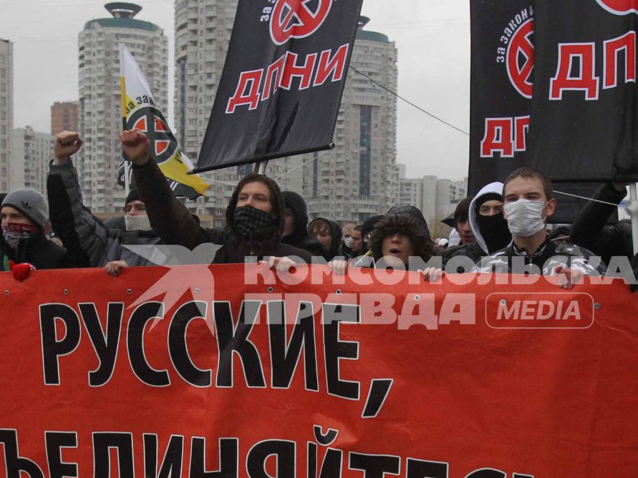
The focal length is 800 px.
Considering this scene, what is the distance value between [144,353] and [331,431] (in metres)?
0.95

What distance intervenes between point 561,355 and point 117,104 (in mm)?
62193

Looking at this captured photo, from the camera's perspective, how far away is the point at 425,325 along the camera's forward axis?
3089mm

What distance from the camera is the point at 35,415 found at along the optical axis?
368cm

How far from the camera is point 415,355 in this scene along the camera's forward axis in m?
3.08

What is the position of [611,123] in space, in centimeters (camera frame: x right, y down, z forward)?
(139, -55, 370)

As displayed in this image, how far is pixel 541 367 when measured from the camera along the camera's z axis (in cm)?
288

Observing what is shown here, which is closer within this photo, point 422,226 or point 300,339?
point 300,339

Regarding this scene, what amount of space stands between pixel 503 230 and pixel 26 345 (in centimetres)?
233

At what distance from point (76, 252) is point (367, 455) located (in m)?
1.93

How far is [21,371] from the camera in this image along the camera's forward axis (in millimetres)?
3742

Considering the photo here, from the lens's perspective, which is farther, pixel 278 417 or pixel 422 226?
pixel 422 226

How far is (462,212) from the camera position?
5.63 m

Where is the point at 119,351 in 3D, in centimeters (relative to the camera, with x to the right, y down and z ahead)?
(-88, 50, 360)

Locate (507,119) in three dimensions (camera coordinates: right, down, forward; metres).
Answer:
(1.34, -0.85, 5.63)

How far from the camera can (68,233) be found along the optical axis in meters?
4.11

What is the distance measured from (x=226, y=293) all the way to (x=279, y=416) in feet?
1.91

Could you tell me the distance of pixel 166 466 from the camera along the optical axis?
11.1 ft

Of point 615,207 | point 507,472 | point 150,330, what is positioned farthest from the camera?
point 615,207

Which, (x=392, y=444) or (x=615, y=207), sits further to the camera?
(x=615, y=207)

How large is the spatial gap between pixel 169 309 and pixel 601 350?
1828 millimetres

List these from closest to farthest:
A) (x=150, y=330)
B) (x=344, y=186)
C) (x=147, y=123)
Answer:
(x=150, y=330) < (x=147, y=123) < (x=344, y=186)

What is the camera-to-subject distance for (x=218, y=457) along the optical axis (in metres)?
3.31
